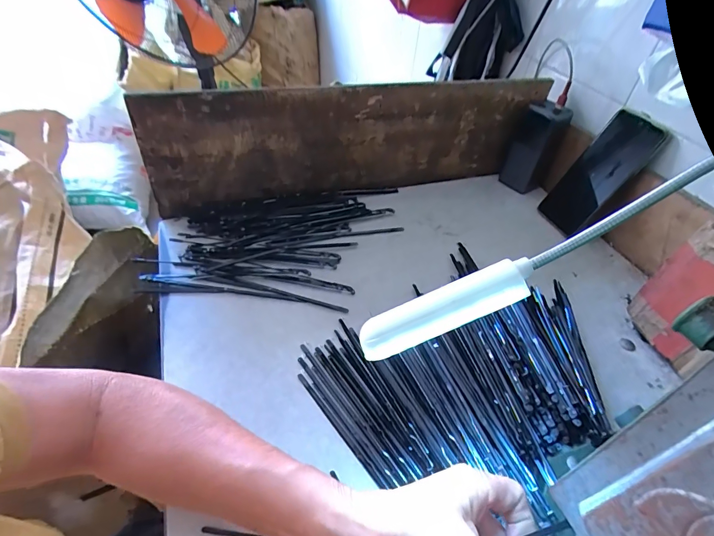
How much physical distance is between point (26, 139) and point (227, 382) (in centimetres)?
122.3

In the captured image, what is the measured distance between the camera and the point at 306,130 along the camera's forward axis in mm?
507

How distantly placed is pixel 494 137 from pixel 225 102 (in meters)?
0.410

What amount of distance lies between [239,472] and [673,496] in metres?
0.204

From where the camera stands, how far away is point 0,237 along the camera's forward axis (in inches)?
23.30

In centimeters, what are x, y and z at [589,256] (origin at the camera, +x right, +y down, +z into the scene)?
(30.9, -1.6, 52.4)

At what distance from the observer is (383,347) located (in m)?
0.188

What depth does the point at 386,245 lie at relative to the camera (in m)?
0.516

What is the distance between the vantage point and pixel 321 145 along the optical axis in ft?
1.742

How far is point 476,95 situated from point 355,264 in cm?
30.2

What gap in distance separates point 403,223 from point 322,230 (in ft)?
0.382

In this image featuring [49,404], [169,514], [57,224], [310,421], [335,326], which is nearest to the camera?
[49,404]

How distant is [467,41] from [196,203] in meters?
0.513

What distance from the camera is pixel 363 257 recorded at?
497 mm

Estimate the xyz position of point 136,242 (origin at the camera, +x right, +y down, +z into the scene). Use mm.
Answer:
(-317, -36, 568)

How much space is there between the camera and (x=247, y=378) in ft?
1.218

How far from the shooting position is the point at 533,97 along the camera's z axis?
1.937 feet

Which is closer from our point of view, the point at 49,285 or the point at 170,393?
the point at 170,393

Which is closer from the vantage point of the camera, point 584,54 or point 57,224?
point 584,54

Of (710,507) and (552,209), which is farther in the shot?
(552,209)

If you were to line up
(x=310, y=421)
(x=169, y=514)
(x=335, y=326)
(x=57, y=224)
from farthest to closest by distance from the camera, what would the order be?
(x=57, y=224), (x=335, y=326), (x=310, y=421), (x=169, y=514)

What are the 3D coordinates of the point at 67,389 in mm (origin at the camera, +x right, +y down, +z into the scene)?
(-184, 77, 250)

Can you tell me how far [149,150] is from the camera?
461 millimetres
